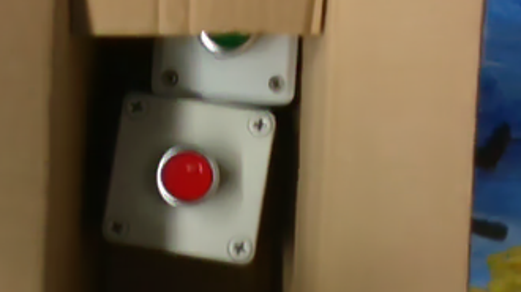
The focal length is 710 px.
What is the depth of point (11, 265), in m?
0.279
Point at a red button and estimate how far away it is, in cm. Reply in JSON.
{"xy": [185, 172], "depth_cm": 32.2}
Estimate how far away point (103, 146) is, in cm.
37.1
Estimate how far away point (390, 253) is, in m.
0.262
